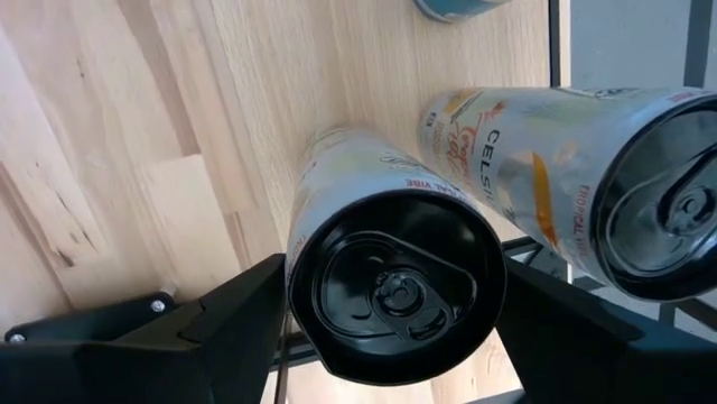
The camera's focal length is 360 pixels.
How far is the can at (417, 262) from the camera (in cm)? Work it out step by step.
Physical size: about 5.5 cm
Opposite edges: (288, 246), (505, 274)
Apparent size = sqrt((505 - 288)^2 + (274 - 246)^2) = 219 px
Distance from the camera = focal length * physical size / apparent size = 360 * 5.5 / 219 = 9.0 cm
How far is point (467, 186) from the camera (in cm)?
16.9
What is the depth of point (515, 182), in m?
0.119
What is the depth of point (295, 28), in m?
0.209
